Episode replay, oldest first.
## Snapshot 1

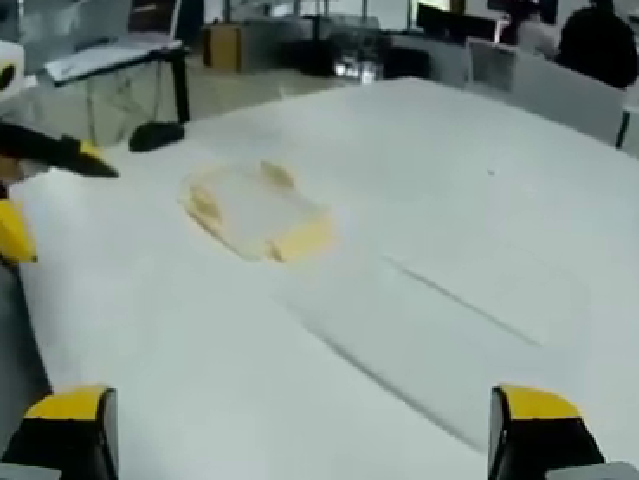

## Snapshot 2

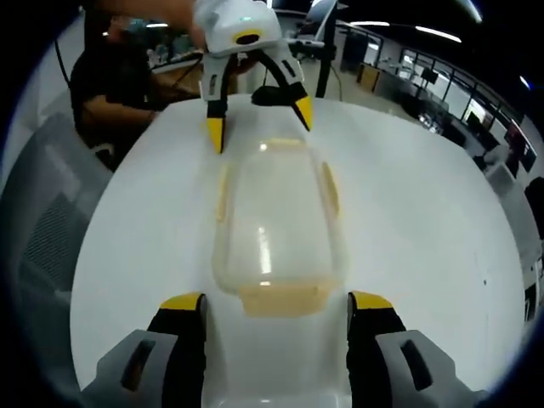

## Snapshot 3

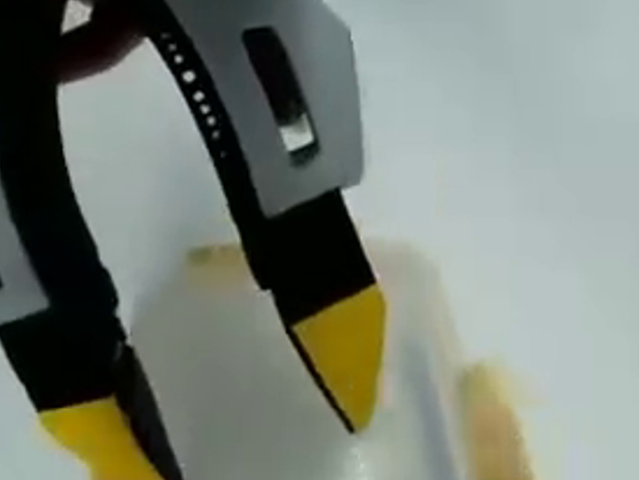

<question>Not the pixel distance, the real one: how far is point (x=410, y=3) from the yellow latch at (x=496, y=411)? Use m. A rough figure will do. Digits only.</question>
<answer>0.36</answer>
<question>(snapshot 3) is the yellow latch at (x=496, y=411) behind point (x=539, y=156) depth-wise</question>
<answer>No.</answer>
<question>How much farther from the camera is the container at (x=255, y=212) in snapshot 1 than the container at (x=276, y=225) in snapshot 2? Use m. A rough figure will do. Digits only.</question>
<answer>0.23</answer>
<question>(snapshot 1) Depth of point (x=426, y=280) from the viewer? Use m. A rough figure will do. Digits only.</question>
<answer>0.32</answer>
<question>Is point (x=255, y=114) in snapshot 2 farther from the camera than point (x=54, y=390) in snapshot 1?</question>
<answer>Yes.</answer>
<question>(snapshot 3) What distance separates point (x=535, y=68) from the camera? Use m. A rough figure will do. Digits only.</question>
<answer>0.35</answer>
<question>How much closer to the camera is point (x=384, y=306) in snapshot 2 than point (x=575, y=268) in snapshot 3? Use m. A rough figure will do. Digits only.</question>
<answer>0.17</answer>
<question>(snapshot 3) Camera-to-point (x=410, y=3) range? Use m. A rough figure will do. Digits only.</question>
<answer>0.41</answer>
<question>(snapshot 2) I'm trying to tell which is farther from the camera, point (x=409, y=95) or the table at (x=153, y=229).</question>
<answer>point (x=409, y=95)</answer>
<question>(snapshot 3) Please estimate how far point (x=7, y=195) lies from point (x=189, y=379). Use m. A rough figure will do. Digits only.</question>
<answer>0.17</answer>
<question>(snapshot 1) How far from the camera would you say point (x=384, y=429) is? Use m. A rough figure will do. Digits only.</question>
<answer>0.21</answer>
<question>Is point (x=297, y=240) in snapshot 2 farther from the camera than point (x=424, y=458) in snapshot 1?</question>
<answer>No.</answer>
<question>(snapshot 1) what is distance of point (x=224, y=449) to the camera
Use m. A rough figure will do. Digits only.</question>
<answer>0.19</answer>
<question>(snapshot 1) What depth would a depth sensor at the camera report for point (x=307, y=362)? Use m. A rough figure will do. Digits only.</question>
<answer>0.25</answer>
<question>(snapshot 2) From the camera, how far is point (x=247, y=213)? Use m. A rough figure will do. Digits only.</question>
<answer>0.17</answer>
